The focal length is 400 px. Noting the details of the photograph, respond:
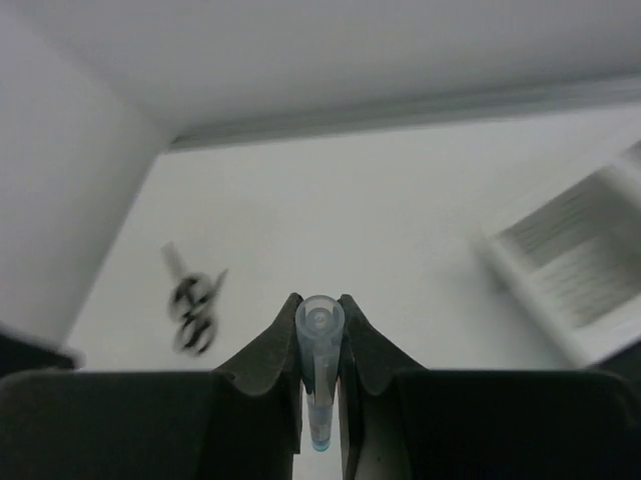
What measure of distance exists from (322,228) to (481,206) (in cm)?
18.9

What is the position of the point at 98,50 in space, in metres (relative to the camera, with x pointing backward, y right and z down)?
(-0.672, -0.391, -0.332)

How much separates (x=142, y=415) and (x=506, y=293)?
376 mm

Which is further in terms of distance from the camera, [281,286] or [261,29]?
[261,29]

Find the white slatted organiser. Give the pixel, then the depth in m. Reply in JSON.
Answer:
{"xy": [576, 270], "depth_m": 0.319}

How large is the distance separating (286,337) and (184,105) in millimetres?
749

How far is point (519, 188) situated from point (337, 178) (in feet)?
0.729

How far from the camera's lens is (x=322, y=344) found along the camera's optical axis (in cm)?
10.2

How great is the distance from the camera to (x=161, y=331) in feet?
1.809

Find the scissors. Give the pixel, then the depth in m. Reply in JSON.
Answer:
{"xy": [193, 300], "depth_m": 0.547}

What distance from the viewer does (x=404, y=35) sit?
18.35 inches

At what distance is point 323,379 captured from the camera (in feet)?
0.370

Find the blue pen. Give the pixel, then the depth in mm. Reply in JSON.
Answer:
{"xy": [321, 370], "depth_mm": 109}

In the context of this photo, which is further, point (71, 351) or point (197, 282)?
point (71, 351)

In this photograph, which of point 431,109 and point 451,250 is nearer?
point 451,250

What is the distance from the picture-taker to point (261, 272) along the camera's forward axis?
51.2 cm

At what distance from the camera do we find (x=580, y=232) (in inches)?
12.08

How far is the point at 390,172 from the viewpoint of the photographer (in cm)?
48.4

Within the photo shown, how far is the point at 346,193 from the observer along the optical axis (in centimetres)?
50.3

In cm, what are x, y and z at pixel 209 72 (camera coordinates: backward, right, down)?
(-63.5, -18.8, -27.7)
